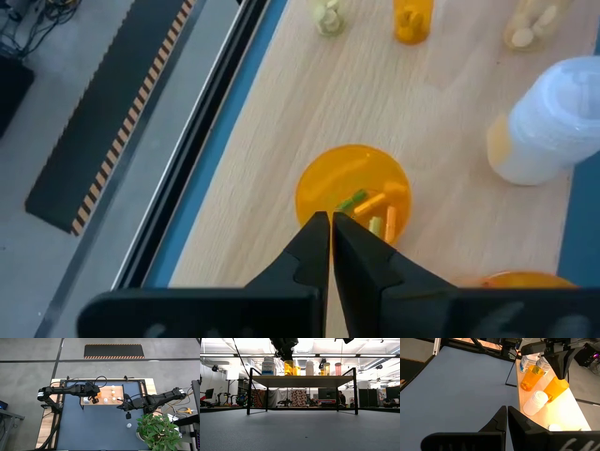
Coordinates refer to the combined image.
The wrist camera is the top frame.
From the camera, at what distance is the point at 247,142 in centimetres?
20.9

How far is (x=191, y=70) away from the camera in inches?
64.12

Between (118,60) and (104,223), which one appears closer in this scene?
(104,223)

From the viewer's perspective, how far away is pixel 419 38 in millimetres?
190

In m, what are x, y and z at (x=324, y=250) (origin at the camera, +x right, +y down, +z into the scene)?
(0.005, 0.019, 0.075)

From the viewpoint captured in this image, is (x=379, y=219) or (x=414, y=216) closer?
(x=379, y=219)

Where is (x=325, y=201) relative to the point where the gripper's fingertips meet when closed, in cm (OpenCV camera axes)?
(-0.1, -0.7, 1.4)

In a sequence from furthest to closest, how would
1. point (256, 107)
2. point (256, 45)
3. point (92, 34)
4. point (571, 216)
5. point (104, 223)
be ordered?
point (92, 34)
point (104, 223)
point (256, 45)
point (256, 107)
point (571, 216)

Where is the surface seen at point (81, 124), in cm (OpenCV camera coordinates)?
(-128.2, -27.5, 174.7)

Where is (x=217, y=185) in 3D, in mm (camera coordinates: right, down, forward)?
(-58, 9, 205)

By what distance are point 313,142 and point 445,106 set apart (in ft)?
0.27

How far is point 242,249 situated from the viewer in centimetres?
18.6

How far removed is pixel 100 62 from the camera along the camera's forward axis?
186.9cm

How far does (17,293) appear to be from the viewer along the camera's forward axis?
148.1cm

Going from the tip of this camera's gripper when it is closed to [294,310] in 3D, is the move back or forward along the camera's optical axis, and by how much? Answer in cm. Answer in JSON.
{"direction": "back", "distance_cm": 7.4}

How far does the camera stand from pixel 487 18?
0.606ft

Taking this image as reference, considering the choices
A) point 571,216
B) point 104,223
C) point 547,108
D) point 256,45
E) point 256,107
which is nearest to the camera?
point 547,108

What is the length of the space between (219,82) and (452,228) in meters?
0.35

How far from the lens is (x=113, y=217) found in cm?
147.1

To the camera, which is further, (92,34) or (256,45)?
(92,34)

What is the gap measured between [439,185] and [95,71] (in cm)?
225.3

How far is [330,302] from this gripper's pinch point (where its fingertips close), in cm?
7.3

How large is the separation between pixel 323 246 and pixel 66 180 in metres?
2.04

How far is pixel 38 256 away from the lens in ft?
5.00

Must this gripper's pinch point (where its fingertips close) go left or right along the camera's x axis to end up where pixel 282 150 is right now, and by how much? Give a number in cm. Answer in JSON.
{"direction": "left", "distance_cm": 2.3}

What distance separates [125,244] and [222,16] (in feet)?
4.24

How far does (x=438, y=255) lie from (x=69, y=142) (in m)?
2.13
